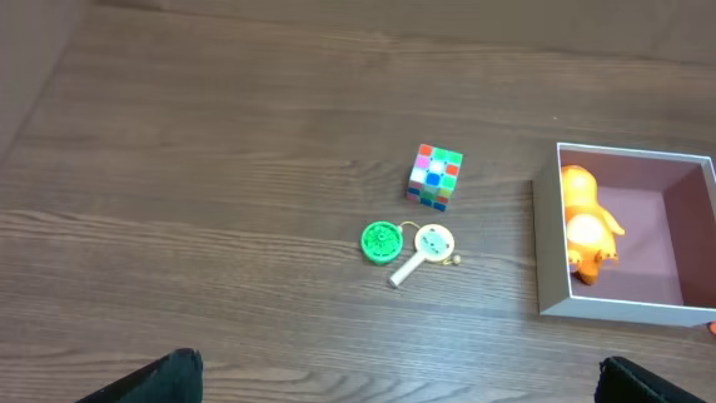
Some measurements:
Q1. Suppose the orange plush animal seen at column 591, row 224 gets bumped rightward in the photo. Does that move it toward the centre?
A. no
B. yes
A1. A.

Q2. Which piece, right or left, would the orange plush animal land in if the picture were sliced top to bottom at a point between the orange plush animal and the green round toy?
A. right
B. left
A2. A.

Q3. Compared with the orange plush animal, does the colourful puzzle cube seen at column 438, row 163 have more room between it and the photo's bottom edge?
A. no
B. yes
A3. B.

